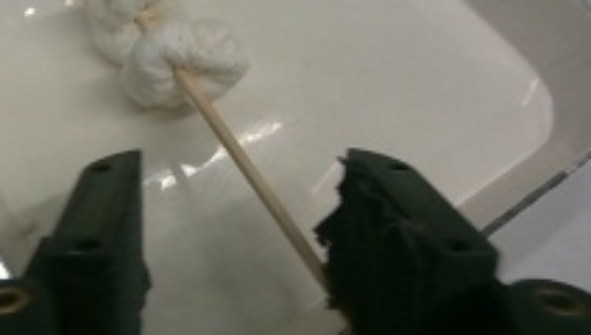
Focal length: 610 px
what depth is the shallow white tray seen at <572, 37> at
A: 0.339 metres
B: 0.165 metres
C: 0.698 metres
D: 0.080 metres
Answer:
B
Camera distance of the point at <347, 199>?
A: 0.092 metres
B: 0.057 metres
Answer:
A
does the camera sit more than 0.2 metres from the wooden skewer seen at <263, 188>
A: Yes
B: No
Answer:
B
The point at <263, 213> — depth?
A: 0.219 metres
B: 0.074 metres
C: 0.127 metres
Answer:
C
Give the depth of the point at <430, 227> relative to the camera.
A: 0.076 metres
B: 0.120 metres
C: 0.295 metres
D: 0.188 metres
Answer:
A
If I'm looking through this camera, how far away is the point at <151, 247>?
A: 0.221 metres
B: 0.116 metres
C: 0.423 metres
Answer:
B
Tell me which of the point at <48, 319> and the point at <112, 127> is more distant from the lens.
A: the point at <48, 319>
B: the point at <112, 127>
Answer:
B
